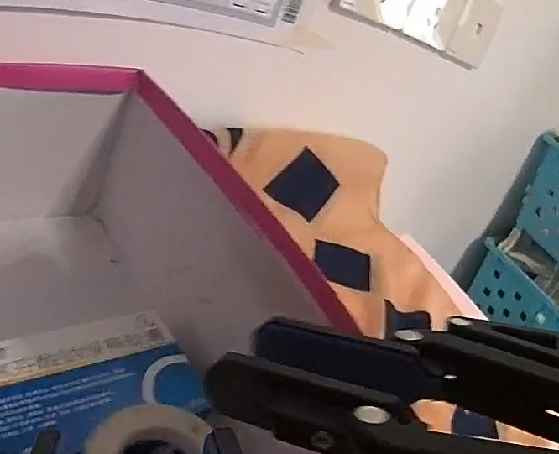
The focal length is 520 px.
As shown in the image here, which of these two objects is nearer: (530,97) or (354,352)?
(354,352)

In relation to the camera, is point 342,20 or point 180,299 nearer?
point 180,299

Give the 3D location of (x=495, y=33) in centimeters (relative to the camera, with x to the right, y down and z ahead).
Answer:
(26.5, -22.8, 54.1)

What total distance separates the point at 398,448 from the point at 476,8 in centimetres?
52.1

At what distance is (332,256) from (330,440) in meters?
0.33

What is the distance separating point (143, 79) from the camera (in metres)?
0.27

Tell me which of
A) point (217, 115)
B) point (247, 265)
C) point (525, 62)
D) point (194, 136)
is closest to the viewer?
point (247, 265)

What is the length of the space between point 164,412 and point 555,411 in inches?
5.61

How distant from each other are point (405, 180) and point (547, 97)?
0.34 m

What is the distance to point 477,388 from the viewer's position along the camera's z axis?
0.14 metres

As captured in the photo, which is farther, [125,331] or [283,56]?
[283,56]

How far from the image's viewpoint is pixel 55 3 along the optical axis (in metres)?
0.26

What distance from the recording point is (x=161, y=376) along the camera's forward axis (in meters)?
0.22

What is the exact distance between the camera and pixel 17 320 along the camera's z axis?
0.23 meters

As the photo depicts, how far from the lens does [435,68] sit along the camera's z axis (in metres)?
0.51

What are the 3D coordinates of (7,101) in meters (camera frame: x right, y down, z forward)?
(-0.135, -0.069, 0.234)

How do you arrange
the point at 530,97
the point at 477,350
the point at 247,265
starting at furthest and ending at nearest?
the point at 530,97 → the point at 247,265 → the point at 477,350

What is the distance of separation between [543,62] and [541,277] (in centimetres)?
37.0

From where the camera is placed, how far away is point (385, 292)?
0.42m

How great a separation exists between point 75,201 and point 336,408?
0.25 metres

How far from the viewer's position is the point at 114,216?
0.991ft

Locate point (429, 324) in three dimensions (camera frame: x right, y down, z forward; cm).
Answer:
(12.7, 7.5, 41.3)

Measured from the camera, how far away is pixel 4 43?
0.842 ft
